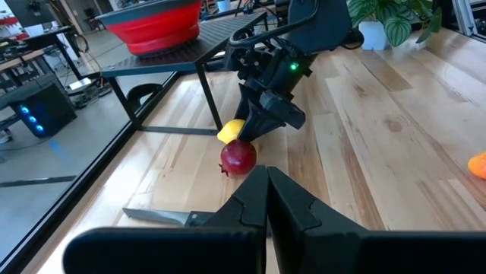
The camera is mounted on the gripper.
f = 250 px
Reading the image from its top edge downward, does the red fruit at (238, 152) come after the knife at (191, 219)?
=> No.
If someone said the camera shows the knife at (191, 219) on the gripper's right, would you disagree or agree?
=> Disagree.
